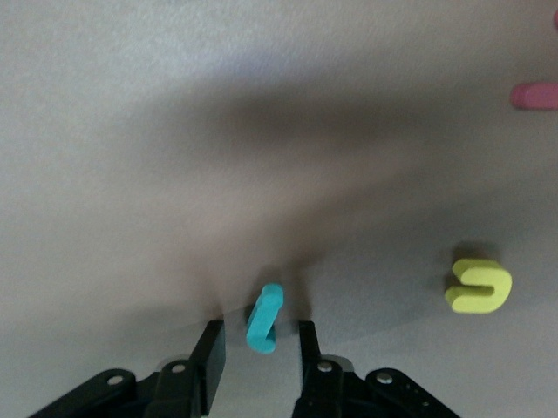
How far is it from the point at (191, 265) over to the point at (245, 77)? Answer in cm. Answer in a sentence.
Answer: distance from the point at (191, 265) to the point at (245, 77) is roughly 8.0 cm
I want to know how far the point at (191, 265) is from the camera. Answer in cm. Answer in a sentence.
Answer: The camera is separated from the point at (191, 265) by 14.6 cm.
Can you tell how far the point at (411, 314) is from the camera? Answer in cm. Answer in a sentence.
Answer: The depth of the point at (411, 314) is 15.9 cm.
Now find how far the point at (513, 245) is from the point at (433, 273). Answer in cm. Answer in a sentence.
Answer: The point at (513, 245) lies at a distance from the point at (433, 273) of about 3.6 cm.
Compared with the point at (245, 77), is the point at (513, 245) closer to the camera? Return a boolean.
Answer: False
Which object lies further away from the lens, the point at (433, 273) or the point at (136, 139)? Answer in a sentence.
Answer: As for the point at (433, 273) and the point at (136, 139), the farther away is the point at (433, 273).
